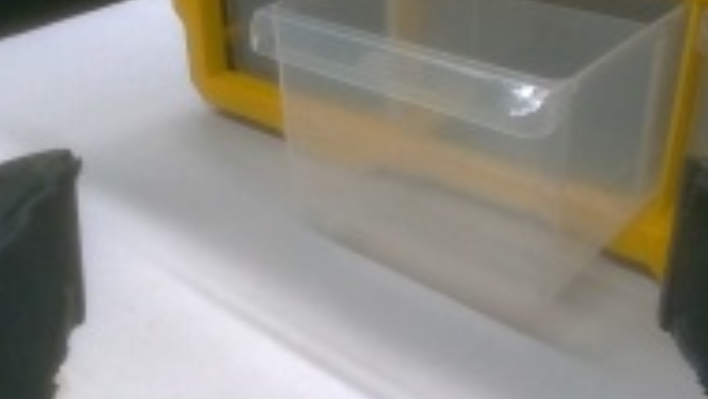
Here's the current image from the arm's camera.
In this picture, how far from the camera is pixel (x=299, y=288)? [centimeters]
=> 31.4cm.
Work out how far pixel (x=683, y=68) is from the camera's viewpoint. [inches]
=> 10.8in.
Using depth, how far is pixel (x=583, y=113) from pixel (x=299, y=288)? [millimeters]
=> 132mm.
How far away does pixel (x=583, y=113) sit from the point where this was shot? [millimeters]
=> 232mm.
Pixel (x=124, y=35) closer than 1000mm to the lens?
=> Yes.
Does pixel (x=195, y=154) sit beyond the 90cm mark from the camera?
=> No.
